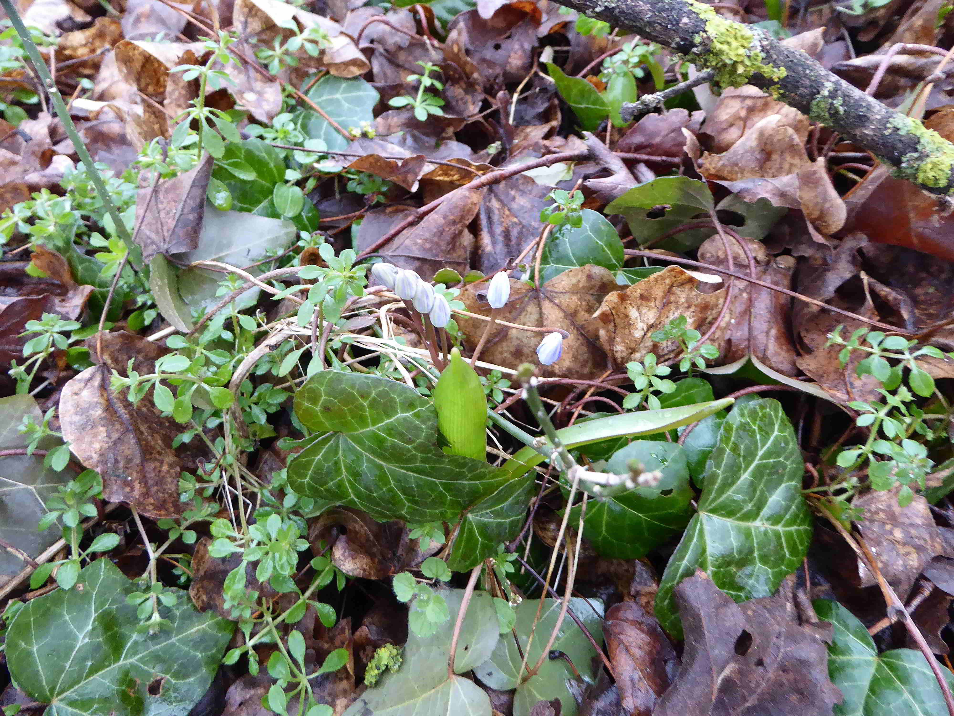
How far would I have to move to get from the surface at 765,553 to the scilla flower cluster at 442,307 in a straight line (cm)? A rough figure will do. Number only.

11

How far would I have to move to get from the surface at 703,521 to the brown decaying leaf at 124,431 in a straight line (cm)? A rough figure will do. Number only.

17

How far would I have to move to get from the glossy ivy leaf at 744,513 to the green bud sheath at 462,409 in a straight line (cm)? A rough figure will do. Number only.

9

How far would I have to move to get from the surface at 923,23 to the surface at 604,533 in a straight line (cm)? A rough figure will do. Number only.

24

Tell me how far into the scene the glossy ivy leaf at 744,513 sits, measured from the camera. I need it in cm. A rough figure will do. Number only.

19

